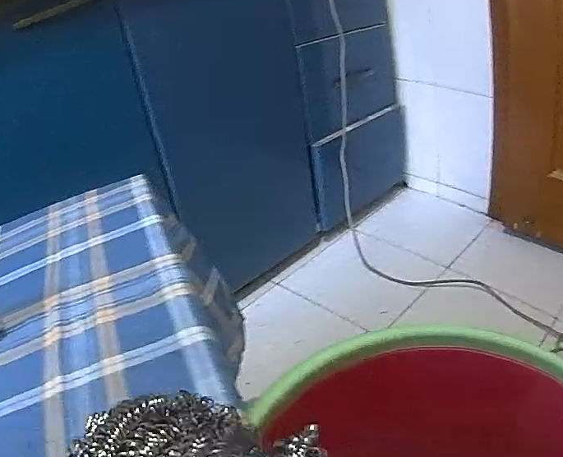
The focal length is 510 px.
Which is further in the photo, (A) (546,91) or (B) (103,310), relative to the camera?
(A) (546,91)

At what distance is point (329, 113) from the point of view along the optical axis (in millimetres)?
1200

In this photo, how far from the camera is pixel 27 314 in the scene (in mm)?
322

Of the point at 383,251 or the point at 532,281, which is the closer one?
the point at 532,281

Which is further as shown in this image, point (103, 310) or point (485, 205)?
point (485, 205)

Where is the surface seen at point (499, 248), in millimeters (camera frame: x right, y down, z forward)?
(571, 28, 1238)

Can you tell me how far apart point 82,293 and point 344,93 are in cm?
100.9

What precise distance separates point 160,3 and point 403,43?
0.740 m

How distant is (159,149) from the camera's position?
2.920 ft

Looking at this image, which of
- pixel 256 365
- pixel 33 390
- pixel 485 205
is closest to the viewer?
pixel 33 390

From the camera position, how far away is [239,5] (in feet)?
3.025

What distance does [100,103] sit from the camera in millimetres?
779

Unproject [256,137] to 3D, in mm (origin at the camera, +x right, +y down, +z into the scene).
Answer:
(-47, -192, 1052)

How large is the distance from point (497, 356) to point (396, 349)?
6.4 cm

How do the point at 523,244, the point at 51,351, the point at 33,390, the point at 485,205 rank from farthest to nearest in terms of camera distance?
the point at 485,205
the point at 523,244
the point at 51,351
the point at 33,390

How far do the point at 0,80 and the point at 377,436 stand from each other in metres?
0.682

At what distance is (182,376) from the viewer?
0.250 meters

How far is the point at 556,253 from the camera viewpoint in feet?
3.904

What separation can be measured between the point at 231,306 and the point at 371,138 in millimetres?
878

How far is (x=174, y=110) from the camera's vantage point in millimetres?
889

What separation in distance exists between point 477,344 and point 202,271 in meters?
0.341

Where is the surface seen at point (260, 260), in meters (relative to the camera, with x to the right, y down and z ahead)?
(-0.050, 0.073, 1.171)

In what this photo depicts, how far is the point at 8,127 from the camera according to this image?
67.2cm
